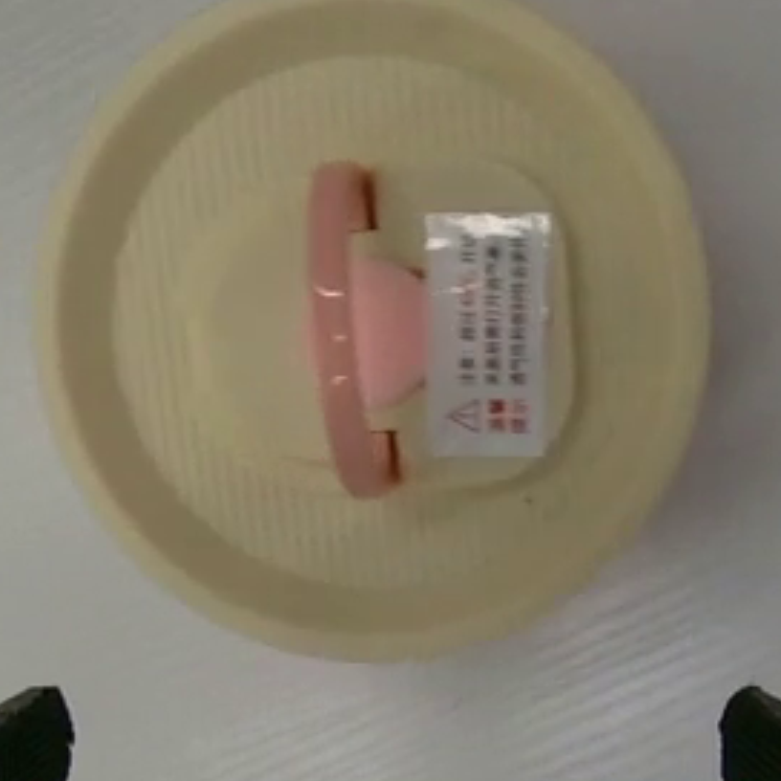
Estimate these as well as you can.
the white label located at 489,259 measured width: 0.8 inches
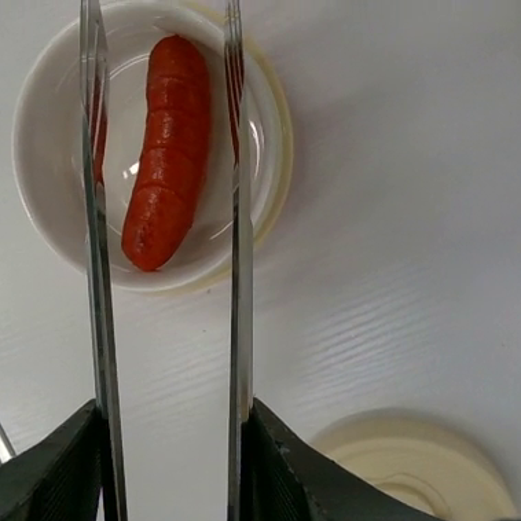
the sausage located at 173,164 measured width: 1.1 inches
